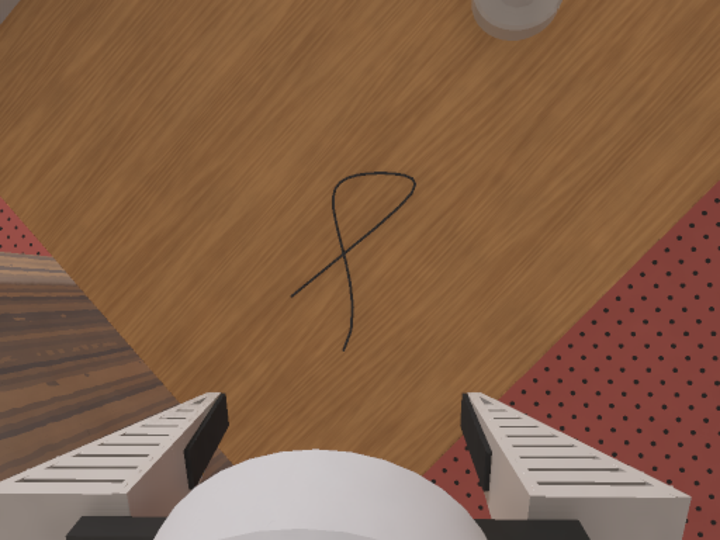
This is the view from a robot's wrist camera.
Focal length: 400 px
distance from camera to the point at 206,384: 456 millimetres
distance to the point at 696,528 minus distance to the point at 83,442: 507 millimetres
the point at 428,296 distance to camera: 421 millimetres
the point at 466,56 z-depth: 430 millimetres
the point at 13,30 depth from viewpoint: 530 millimetres
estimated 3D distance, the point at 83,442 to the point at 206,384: 323 millimetres
